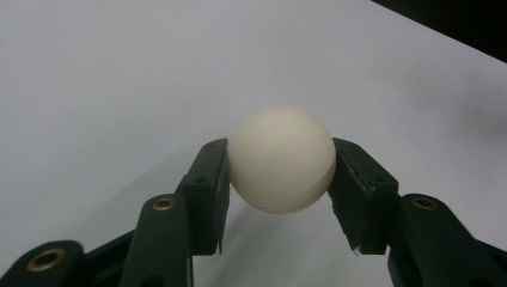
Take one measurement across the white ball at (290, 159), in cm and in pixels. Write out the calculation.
True span ≈ 3.5 cm
Edge pixels: (227, 159), (335, 159)
Span in the image = 335 − 227 = 108 px
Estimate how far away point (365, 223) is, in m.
0.070
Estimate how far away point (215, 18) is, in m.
0.269
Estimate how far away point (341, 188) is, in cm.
8.4
